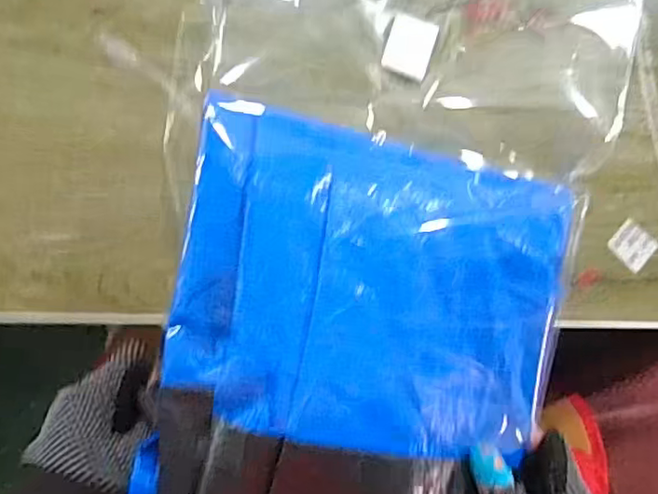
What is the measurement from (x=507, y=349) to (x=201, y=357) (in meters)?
0.174

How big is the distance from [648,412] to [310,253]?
0.292m

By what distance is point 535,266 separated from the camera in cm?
35.8

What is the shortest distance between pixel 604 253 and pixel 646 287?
0.125 feet

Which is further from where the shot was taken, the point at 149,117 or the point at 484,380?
the point at 149,117

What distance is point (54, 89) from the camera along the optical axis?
0.375 metres

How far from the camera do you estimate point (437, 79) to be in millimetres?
410

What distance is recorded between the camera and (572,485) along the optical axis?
0.354 metres

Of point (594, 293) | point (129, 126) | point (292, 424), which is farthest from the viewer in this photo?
point (594, 293)

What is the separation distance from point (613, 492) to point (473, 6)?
355 millimetres

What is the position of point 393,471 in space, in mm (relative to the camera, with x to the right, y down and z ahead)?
(34, 120, 318)

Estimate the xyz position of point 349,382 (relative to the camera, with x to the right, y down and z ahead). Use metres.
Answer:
(0.011, 0.070, 0.307)

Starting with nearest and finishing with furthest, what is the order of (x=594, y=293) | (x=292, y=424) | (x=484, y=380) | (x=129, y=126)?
(x=292, y=424) → (x=484, y=380) → (x=129, y=126) → (x=594, y=293)

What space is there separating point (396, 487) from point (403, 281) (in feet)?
0.362

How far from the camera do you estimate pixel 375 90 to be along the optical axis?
1.309ft

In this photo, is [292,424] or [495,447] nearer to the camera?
[292,424]

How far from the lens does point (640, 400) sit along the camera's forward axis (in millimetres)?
440

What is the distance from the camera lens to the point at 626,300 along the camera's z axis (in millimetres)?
425

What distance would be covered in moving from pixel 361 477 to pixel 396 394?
47 mm

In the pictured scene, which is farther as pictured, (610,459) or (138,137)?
(610,459)

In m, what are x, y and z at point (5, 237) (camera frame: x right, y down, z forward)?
(-0.197, -0.005, 0.366)

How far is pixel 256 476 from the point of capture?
28.7cm

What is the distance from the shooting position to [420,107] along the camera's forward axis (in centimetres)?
40.1
